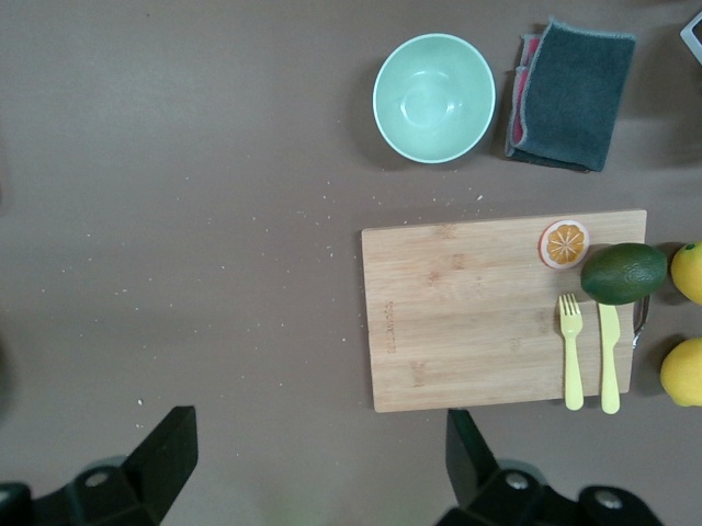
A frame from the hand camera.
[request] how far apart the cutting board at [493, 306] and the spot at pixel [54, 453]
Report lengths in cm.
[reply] Estimated: 61.9 cm.
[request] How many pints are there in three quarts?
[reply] Six pints
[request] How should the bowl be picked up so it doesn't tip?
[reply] Grip it by the rim, keeping it level
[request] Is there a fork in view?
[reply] Yes, there is a fork in view.
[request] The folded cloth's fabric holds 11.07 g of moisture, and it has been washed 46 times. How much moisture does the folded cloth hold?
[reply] The folded cloth holds 11.07 g of moisture.
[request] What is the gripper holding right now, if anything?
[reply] Nothing, it's empty
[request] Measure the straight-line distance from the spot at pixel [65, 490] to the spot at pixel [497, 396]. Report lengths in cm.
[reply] About 51.7 cm, straight-line.
